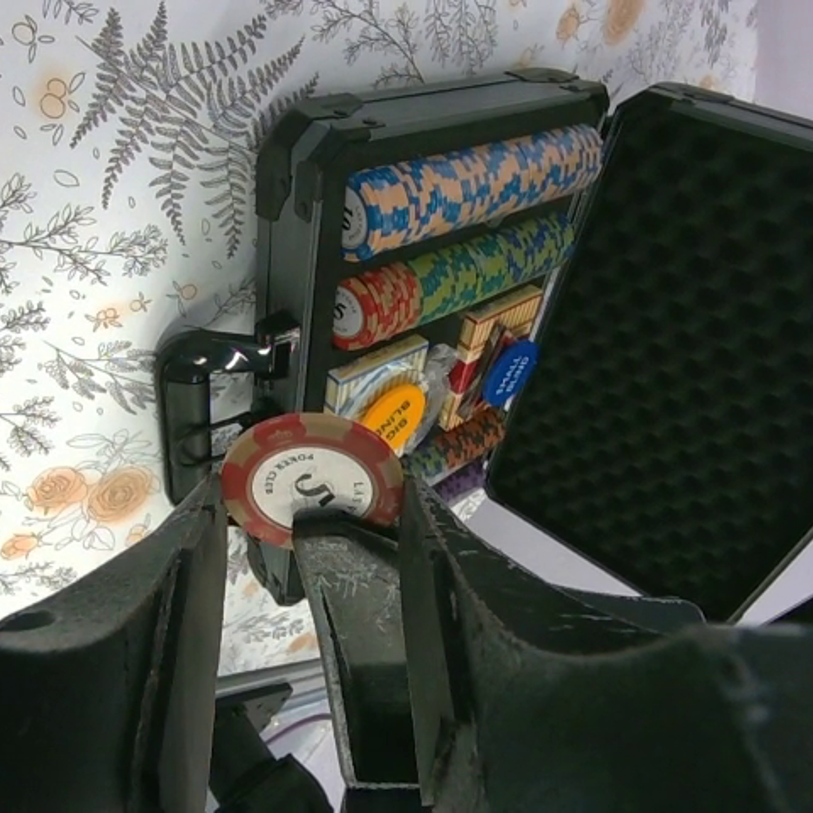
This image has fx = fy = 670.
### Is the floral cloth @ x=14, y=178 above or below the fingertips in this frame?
above

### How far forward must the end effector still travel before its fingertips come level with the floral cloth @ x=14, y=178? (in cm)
13.9 centimetres

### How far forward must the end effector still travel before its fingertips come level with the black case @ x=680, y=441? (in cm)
18.6 centimetres

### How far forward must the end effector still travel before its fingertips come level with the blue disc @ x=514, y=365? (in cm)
21.6 centimetres

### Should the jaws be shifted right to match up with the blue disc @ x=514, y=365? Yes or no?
yes

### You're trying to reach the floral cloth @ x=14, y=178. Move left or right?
left

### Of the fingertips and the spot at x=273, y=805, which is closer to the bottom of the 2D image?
the spot at x=273, y=805

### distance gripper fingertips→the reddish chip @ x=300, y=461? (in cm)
1.4 centimetres

